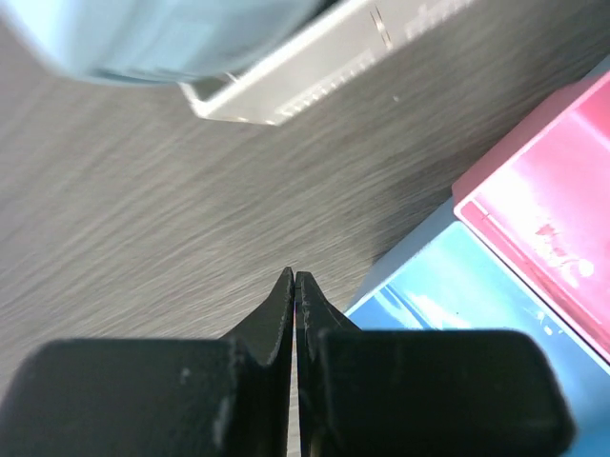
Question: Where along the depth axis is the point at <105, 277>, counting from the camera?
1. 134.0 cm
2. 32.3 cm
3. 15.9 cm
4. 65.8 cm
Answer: 2.

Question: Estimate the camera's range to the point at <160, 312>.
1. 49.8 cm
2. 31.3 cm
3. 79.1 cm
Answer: 2.

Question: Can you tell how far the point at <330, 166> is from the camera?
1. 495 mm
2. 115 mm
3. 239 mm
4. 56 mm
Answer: 3.

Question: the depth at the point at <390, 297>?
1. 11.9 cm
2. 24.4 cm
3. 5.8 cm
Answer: 2.

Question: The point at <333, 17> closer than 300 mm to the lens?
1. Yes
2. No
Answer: 1.

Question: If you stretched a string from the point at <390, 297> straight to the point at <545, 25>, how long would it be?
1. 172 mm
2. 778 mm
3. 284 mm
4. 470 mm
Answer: 1.

